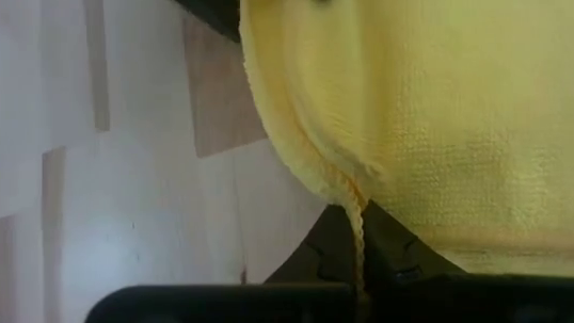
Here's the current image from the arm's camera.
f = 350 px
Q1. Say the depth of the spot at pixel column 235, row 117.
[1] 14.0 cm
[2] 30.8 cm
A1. 1

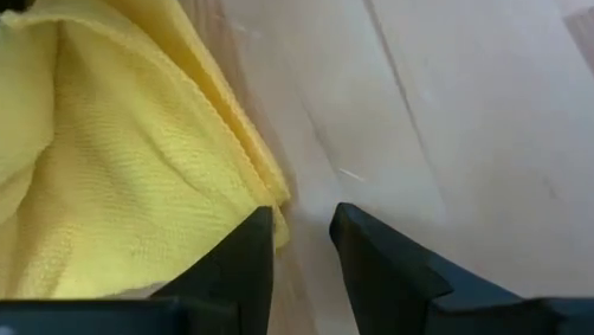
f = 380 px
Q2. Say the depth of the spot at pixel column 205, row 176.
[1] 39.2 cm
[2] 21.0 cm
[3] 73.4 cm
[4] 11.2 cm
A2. 4

